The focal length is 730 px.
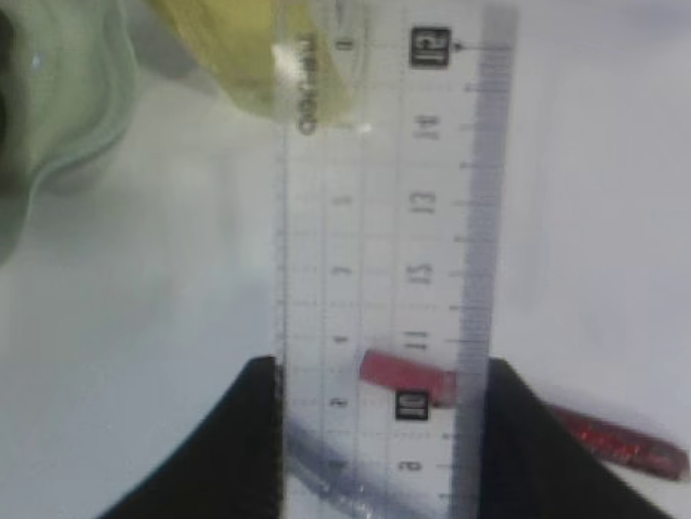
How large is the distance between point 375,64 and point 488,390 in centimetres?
5.0

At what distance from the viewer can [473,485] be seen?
119 millimetres

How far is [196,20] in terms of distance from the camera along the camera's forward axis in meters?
0.227

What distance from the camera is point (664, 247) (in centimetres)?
29.2

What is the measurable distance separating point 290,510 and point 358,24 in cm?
7.5

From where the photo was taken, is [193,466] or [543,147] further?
[543,147]

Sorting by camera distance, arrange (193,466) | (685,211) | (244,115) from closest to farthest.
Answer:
(193,466) < (685,211) < (244,115)

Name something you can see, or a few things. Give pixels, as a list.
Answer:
- transparent ruler (387, 289)

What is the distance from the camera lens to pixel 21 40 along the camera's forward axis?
33.2 cm

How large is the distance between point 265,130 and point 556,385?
0.162 meters

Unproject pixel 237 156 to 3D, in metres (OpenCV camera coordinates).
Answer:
(-0.048, -0.045, 0.321)

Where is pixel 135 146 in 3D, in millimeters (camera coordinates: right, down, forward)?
(-93, -51, 328)

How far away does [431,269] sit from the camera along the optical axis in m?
0.107

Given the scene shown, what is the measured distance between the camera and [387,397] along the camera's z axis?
11.3 centimetres

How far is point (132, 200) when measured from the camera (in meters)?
0.325

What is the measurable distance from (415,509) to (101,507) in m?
0.231

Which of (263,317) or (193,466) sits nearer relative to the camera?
(193,466)

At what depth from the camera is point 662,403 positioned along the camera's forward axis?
11.27 inches
